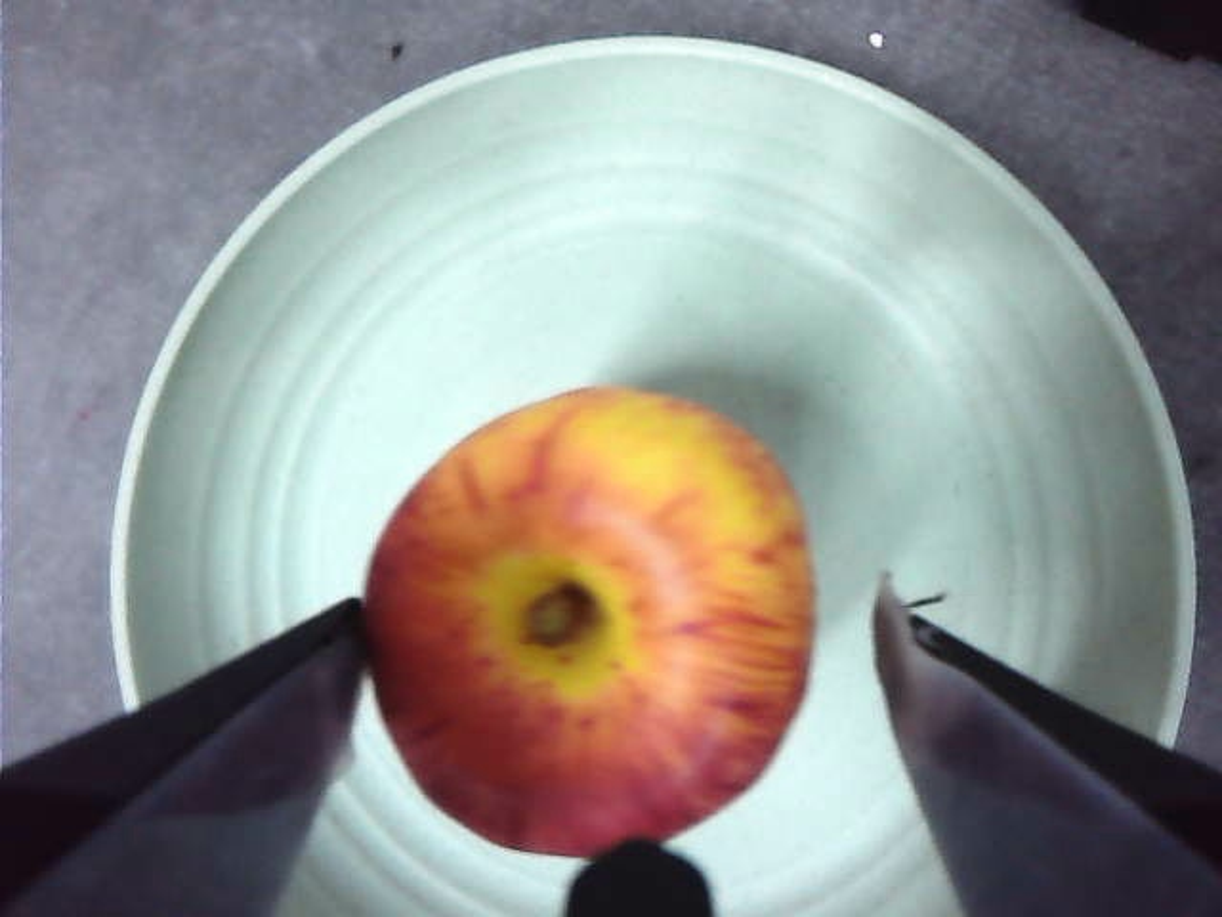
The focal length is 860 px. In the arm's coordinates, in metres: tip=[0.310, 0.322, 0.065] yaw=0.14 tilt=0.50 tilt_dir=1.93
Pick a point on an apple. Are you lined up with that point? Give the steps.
Apple: at (592, 583)
Spot straight below the gripper: (625, 622)
Offset right in the image ≈ -0.002 m
Offset up in the image ≈ 0.007 m
Image right, in the arm's axes = (cos(yaw), sin(yaw)) = (cos(0.14), sin(0.14)) = (0.990, 0.140)
Image up, in the arm's axes = (-sin(yaw), cos(yaw)) = (-0.140, 0.990)
Move = offset right × image right + offset up × image up = -0.002 × (0.990, 0.140) + 0.007 × (-0.140, 0.990) = (-0.003, 0.007) m
Goal = tip + move = (0.310, 0.322) + (-0.003, 0.007) = (0.307, 0.329) m
Distance to move = √((-0.003)² + 0.007²) = 0.008 m
Lined up (within 0.02 m)? 0.008 < 0.02, so yes
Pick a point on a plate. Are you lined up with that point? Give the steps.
Plate: at (732, 228)
Spot straight below the gripper: (625, 622)
Offset right in the image ≈ 0.017 m
Offset up in the image ≈ 0.078 m
Image right, in the arm's axes = (cos(yaw), sin(yaw)) = (cos(0.14), sin(0.14)) = (0.990, 0.140)
Image up, in the arm's axes = (-sin(yaw), cos(yaw)) = (-0.140, 0.990)
Move = offset right × image right + offset up × image up = 0.017 × (0.990, 0.140) + 0.078 × (-0.140, 0.990) = (0.006, 0.080) m
Goal = tip + move = (0.310, 0.322) + (0.006, 0.080) = (0.316, 0.402) m
Distance to move = √(0.006² + 0.080²) = 0.080 m
Lined up (within 0.02 m)? 0.080 ≥ 0.02, so no
